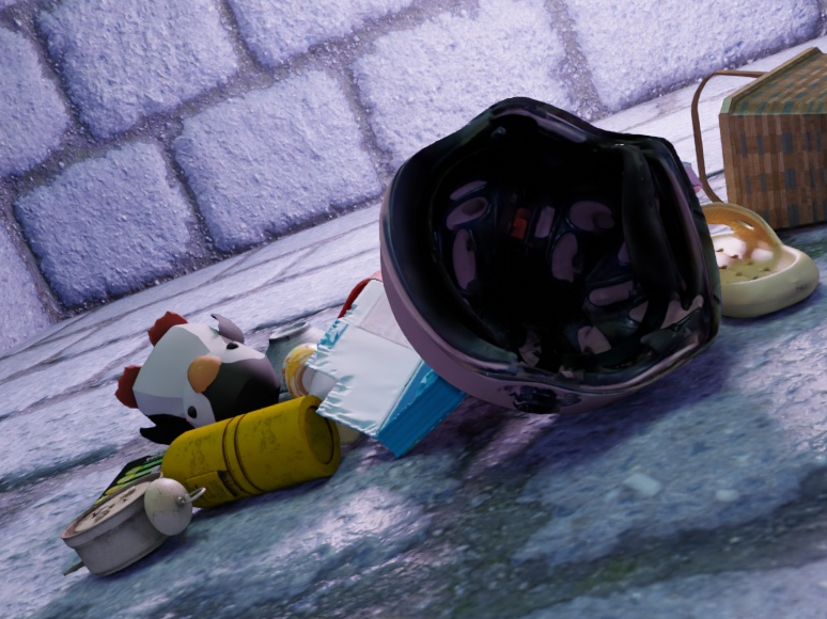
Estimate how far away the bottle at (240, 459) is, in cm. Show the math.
Edges: (162, 476), (336, 429)
Real size ≈ 15.4 cm
Size in pixels = √((336 − 162)² + (476 − 429)²) = 180 px
Focal length ≈ 980 px
Depth = focal length × real size / size in pixels = 980 × 15.4 / 180 = 83.8 cm
